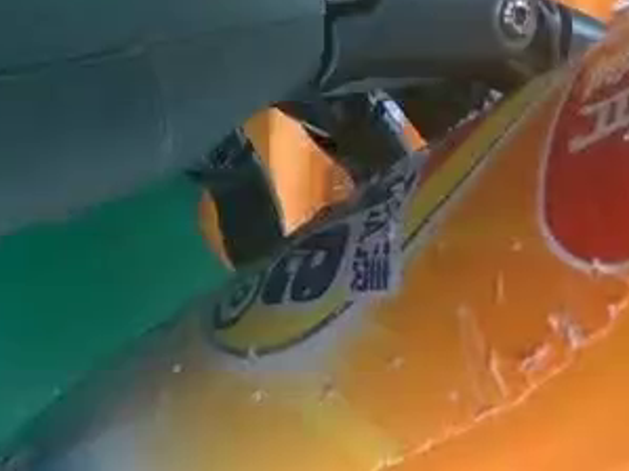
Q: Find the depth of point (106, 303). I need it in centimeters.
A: 40.2 centimeters or so.
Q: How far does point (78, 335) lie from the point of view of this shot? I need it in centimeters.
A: Roughly 40.0 centimeters from the viewpoint.
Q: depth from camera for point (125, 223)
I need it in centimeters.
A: Point (125, 223) sits about 38.4 centimeters away.
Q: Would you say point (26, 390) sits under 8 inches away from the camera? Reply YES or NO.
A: NO.
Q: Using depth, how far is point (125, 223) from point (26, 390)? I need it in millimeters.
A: About 83 millimeters, straight-line.
